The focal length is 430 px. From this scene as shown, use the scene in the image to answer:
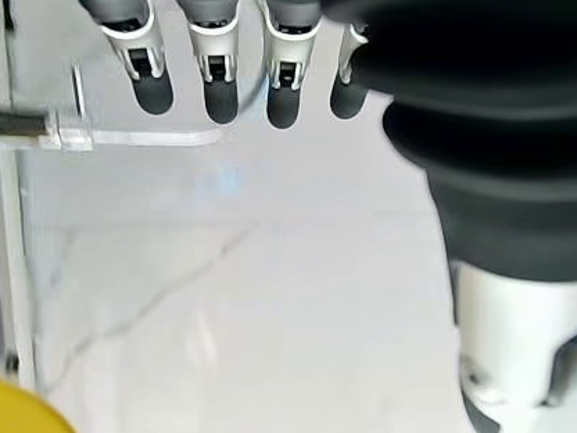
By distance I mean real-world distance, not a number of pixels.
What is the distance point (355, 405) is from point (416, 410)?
0.420 feet

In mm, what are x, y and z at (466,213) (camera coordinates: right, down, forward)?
(34, -1, 82)

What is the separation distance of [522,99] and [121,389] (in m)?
0.709

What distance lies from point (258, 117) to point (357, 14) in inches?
23.15

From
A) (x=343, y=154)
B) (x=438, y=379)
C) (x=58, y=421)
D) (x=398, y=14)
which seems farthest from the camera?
(x=438, y=379)

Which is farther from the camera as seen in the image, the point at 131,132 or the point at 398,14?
the point at 131,132

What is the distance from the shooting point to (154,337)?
65.2 cm

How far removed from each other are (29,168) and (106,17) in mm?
547

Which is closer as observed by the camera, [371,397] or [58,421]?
[58,421]

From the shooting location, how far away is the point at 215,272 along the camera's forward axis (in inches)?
26.17

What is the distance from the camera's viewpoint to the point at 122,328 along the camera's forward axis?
634 millimetres

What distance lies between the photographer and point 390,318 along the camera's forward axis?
2.494 ft

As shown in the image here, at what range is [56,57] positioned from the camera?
55.3cm

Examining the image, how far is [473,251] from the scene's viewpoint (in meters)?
0.089

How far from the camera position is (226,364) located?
0.696 meters

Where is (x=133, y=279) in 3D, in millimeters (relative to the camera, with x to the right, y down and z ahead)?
(-225, 91, 628)

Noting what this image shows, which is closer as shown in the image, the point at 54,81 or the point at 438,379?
the point at 54,81

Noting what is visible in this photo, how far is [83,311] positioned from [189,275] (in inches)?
5.97

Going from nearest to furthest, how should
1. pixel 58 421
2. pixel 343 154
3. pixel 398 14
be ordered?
1. pixel 398 14
2. pixel 58 421
3. pixel 343 154

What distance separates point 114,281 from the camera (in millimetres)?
620

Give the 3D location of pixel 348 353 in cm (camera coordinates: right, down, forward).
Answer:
(10.5, 23.8, 75.2)

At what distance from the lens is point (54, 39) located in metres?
0.550

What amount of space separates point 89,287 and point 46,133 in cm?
25.6
